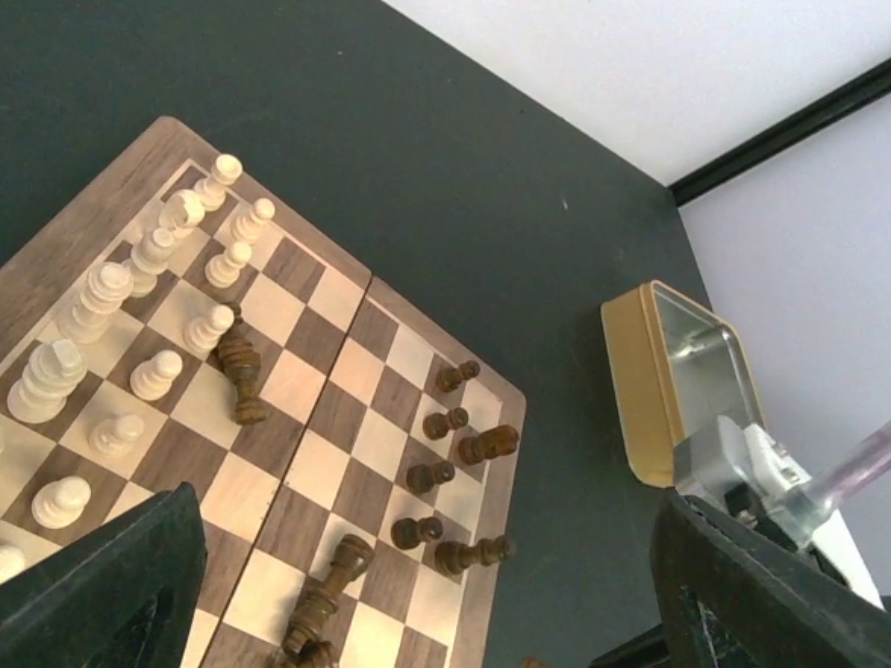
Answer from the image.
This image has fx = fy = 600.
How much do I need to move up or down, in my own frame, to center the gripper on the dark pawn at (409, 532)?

Looks like 6.0 inches down.

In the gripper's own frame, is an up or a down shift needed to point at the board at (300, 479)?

Go down.

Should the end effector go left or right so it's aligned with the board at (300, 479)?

Hmm, left.

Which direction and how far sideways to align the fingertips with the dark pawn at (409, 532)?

About 0.4 inches to the left, I think.

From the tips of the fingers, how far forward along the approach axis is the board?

It's 5.8 inches.

